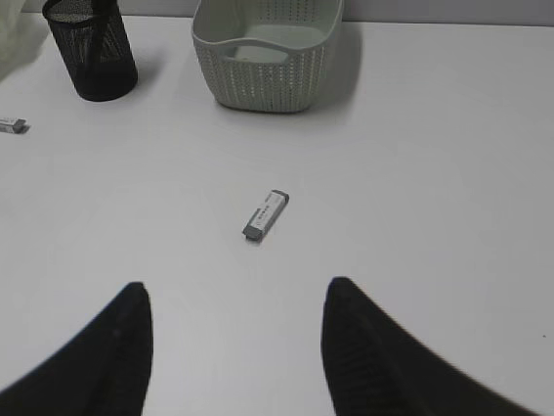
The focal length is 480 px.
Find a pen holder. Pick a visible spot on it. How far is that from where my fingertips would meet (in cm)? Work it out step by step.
Where the fingertips would meet: at (238, 317), depth ≈ 12.1 cm
Pen holder: at (92, 50), depth ≈ 52.4 cm
Ahead = object depth - fingertip depth = 52.4 - 12.1 = 40.3 cm
Right of the fingertips ≈ -16.3 cm
Down from the fingertips ≈ -20.6 cm
Straight-line distance = √(ahead² + right² + down²) = √(40.3² + (-16.3)² + (-20.6)²) = 48.1 cm
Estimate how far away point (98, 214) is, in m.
0.460
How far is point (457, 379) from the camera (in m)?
0.077
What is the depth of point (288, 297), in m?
0.388
